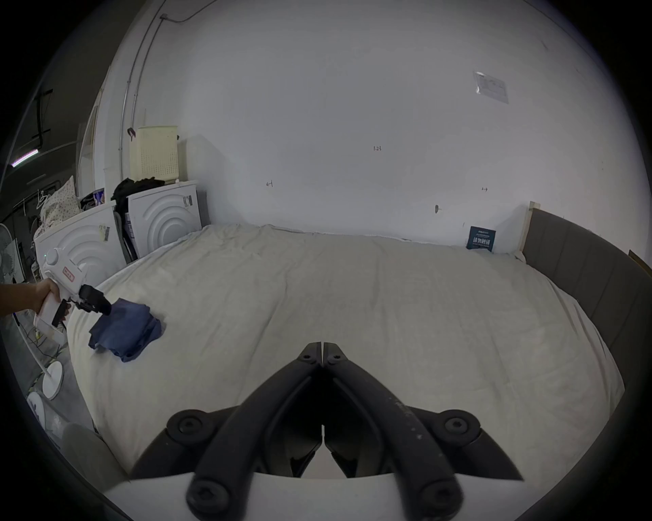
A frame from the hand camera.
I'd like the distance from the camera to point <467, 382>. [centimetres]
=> 24.1 cm
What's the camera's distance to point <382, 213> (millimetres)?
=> 1000 mm
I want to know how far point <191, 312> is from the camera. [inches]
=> 15.8 in
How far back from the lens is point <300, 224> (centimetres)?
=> 117.0 cm
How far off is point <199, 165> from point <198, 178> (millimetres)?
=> 109 mm
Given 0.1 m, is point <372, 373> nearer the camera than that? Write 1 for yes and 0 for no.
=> 0
